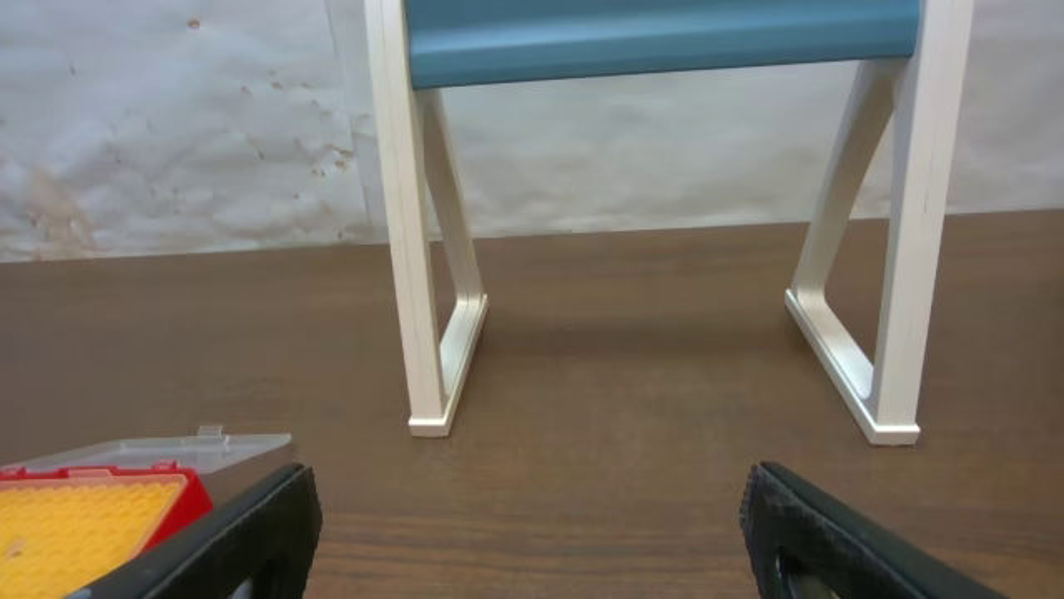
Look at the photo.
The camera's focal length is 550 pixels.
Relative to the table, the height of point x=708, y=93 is 138 mm.
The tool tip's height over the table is 176 mm.
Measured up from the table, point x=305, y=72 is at 187 mm.
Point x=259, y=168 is 94 mm above the table.
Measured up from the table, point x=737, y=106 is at 124 mm.
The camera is 253 mm above the table.
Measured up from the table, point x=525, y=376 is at 0 mm.
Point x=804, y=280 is 34 mm above the table.
